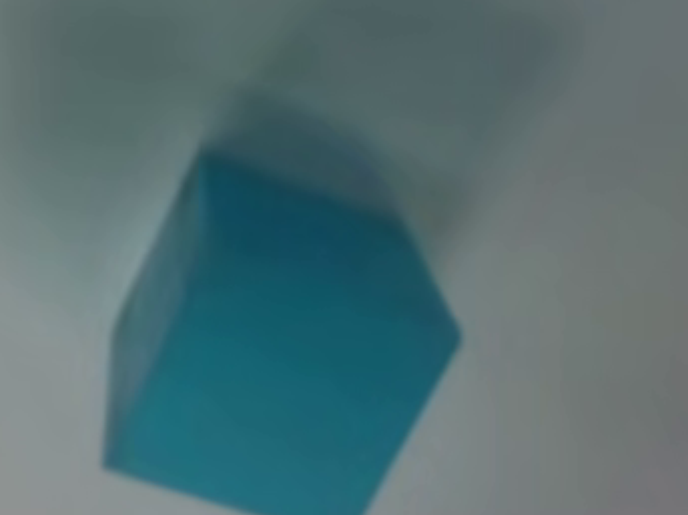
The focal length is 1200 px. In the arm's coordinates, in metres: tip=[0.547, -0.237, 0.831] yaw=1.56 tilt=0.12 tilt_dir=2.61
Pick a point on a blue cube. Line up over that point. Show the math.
Blue cube: at (285, 343)
Going straight down, the gripper lands at: (207, 228)
Gap right in the image ~ 0.010 m
Gap up in the image ~ -0.014 m
Image right, in the arm's axes = (cos(yaw), sin(yaw)) = (cos(1.56), sin(1.56)) = (0.011, 1.000)
Image up, in the arm's axes = (-sin(yaw), cos(yaw)) = (-1.000, 0.011)
Move = gap right * image right + gap up * image up = 0.010 * (0.011, 1.000) + (-0.014) * (-1.000, 0.011) = (0.014, 0.010) m
Target = tip + move = (0.547, -0.237) + (0.014, 0.010) = (0.561, -0.227) m
Length of the move = sqrt(0.014**2 + 0.010**2) = 0.017 m
Lined up before the move (within 0.02 m)? 0.017 < 0.02, so yes
